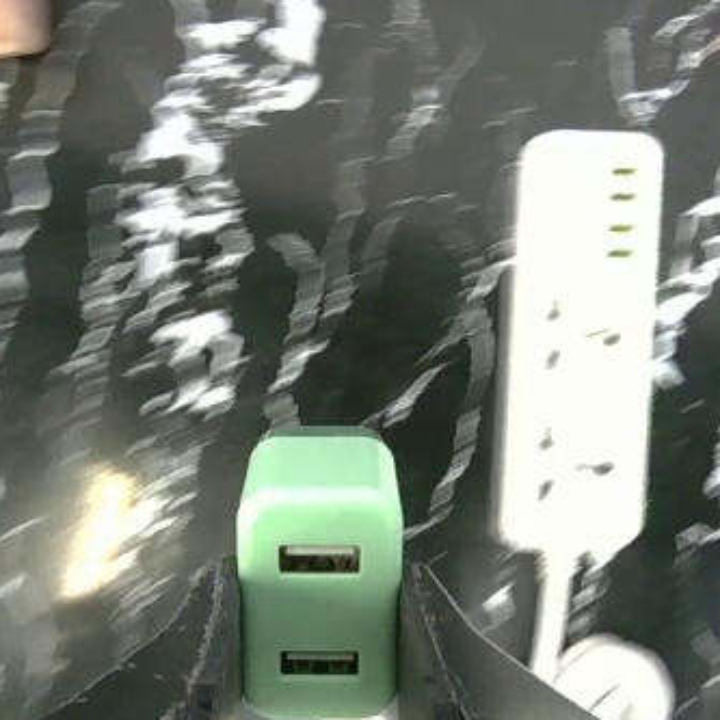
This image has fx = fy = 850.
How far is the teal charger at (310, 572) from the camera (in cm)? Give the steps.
Actual size ~ 2.5 cm
Endpoints: (238, 572), (401, 572)
Size in the image = 401 - 238 = 163 px
Distance = focal length * actual size / size in the image = 850 * 2.5 / 163 = 13.0 cm
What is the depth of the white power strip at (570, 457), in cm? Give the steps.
Actual size ~ 20.4 cm
Endpoints: (560, 656), (589, 132)
Size in the image = sqrt((589 - 560)**2 + (656 - 132)**2) = 525 px
Distance = focal length * actual size / size in the image = 850 * 20.4 / 525 = 33.0 cm
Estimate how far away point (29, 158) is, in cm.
36.7
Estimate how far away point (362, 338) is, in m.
0.356
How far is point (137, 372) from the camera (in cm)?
36.3
